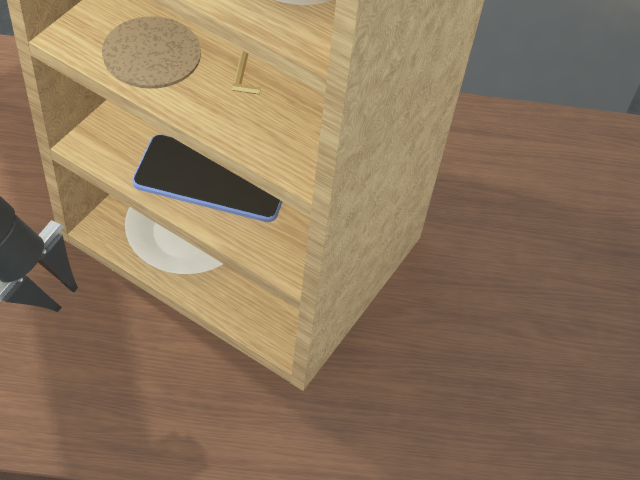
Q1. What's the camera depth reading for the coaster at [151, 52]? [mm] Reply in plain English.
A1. It's about 980 millimeters away.

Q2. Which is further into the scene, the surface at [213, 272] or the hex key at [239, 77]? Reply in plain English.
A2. That would be the surface at [213, 272].

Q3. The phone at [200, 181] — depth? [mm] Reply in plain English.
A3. About 1087 millimeters.

